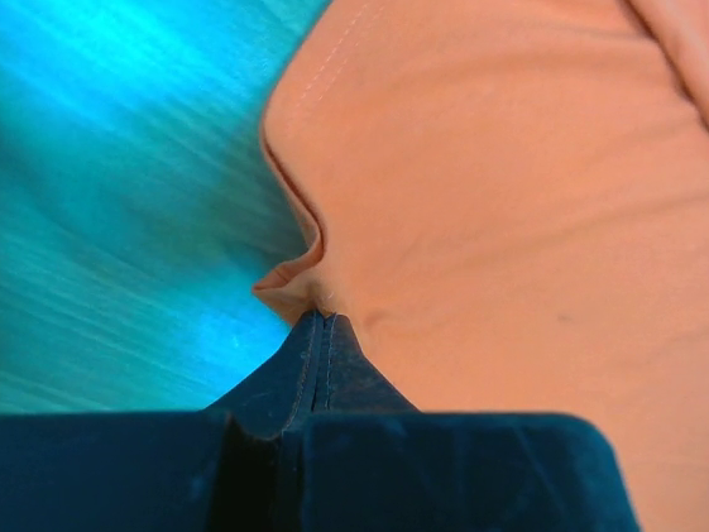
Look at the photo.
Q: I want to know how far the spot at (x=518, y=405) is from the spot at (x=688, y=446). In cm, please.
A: 16.1 cm
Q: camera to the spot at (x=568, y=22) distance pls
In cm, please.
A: 21.6 cm
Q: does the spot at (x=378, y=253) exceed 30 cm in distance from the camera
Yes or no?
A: no
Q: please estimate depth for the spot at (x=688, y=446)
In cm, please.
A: 33.6 cm
